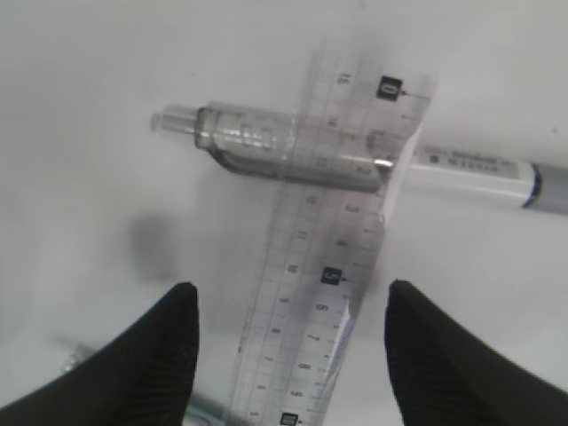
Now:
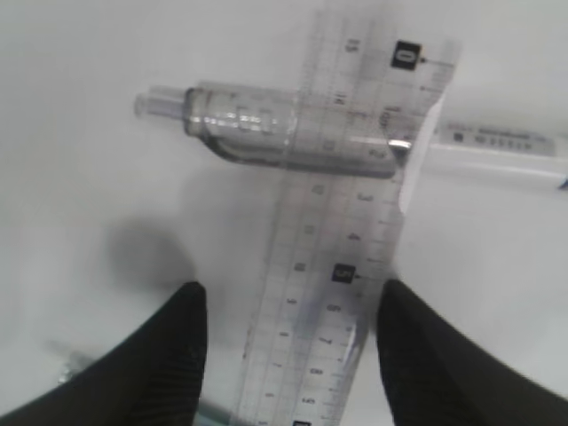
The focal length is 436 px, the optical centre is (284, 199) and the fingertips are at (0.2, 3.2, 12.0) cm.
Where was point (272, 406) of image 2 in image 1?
[263, 397]
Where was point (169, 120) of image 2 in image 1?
[182, 134]
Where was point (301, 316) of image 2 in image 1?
[292, 314]
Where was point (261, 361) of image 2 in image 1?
[254, 355]
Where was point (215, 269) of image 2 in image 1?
[215, 266]
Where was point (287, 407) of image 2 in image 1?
[276, 400]
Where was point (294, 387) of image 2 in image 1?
[284, 380]
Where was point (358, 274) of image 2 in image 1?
[345, 277]
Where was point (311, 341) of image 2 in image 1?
[301, 337]
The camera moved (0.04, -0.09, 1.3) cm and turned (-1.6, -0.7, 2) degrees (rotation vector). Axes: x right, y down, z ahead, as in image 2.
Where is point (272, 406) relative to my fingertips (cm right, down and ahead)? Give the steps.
In image 1: (263, 397)
Lens distortion: small
Corrected for the turn = (263, 397) rotated by (1.6, 0.7, -2) degrees = (275, 383)
Disparity in y = 383 − 406 = -23 px
Pixels from centre = 383 − 199 = 184 px
Depth = (focal length × move down − pixels from centre × move ahead) ÷ disparity = (436 × (-0.09) − 184 × 1.3) ÷ (-23) = (-39.24 − 239.2) ÷ (-23) = -278.44 ÷ (-23) = 12.1 cm
Right of the camera = (x − centre x) × depth ÷ focal length = (272 − 284) × 12.1 ÷ 436 = -0.3 cm
Down from the camera = (y − centre y) × depth ÷ focal length = (406 − 199) × 12.1 ÷ 436 = 5.7 cm
From the fingertips = (right, down, depth) − fingertips = (-0.3, 5.7, 12.1) − (0.2, 3.2, 12.0) = (-0.5, 2.5, 0.1) cm
If I closed now, would that point be between the fingertips? no
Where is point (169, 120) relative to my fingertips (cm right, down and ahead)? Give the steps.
In image 1: (182, 134)
Lens distortion: small, but the parallax is too slight for a reliable depth
Depth ≈ 10.2 cm
Right of the camera = (x − centre x) × depth ÷ focal length = (169 − 284) × 10.2 ÷ 436 = -2.7 cm
Down from the camera = (y − centre y) × depth ÷ focal length = (120 − 199) × 10.2 ÷ 436 = -1.8 cm
From the fingertips = (right, down, depth) − fingertips = (-2.7, -1.8, 10.2) − (0.2, 3.2, 12.0) = (-2.9, -5.0, -1.8) cm
If I closed now, would that point be between the fingertips? no
